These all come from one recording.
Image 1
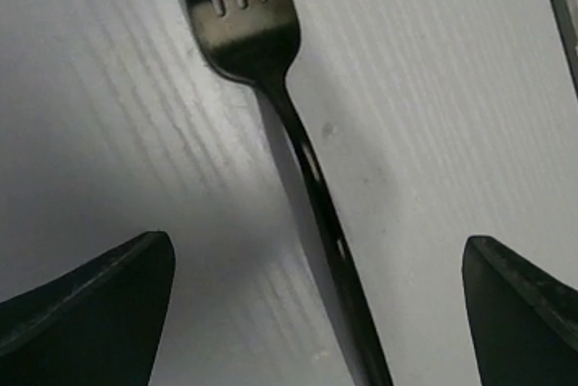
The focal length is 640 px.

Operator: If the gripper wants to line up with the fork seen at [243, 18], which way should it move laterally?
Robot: Left.
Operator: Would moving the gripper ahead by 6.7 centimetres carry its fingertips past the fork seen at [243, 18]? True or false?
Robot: True.
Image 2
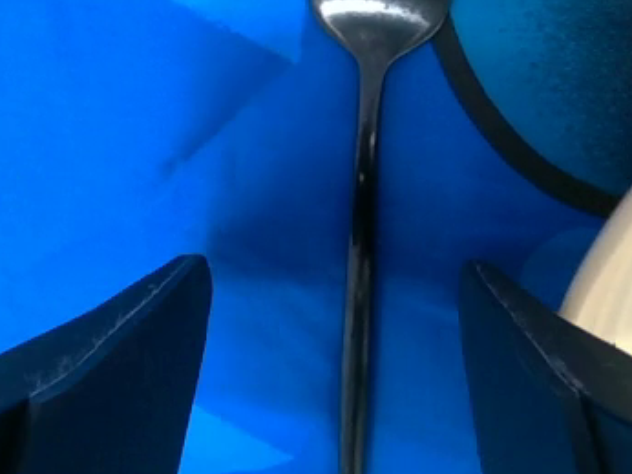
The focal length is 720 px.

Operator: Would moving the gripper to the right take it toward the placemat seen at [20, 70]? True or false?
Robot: False.
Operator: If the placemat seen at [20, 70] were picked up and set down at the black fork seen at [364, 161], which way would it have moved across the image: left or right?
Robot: Right.
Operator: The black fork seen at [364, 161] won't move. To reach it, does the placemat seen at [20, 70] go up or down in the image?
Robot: Down.
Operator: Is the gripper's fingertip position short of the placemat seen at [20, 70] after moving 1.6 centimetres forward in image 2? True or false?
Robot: True.
